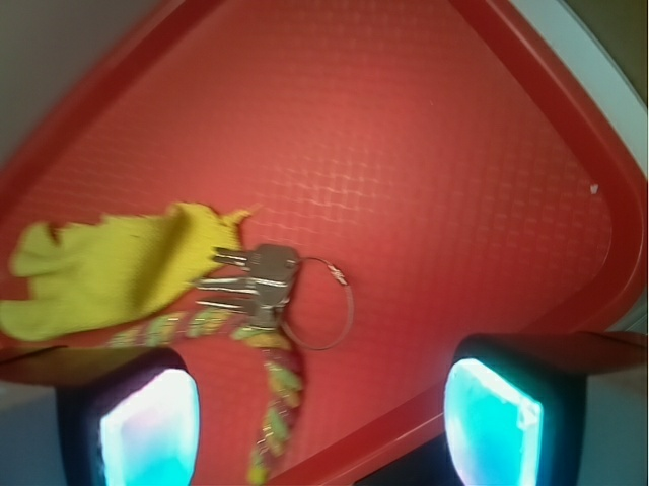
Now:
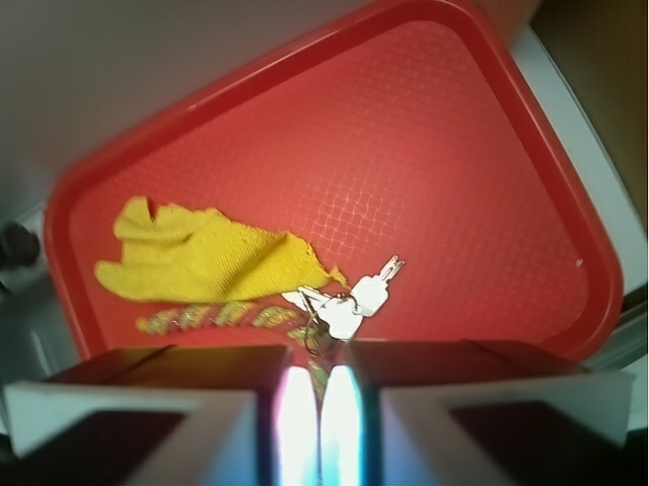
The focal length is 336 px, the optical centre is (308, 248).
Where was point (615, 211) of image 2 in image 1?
[625, 114]
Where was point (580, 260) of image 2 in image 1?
[595, 186]
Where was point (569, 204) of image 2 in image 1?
[567, 113]
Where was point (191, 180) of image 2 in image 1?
[89, 184]
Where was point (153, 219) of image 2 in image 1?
[58, 244]
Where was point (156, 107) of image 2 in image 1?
[31, 106]
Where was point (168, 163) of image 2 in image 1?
[61, 170]
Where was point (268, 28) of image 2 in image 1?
out of view
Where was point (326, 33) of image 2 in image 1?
out of view
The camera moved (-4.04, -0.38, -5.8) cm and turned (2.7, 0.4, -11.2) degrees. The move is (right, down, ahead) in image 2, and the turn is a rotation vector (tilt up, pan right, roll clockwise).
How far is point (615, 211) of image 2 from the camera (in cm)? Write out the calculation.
Match in image 1: (625, 114)
Lens distortion: too large to triangulate
Depth ≈ 22.6 cm
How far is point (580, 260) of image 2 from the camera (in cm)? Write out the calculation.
Match in image 1: (595, 186)
Lens distortion: too large to triangulate
Depth ≈ 22.7 cm
